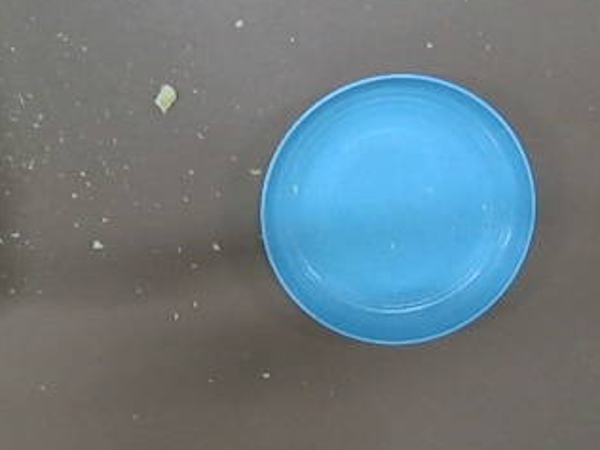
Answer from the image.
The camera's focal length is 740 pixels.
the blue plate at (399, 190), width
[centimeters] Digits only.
19.8
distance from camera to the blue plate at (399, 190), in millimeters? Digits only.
548
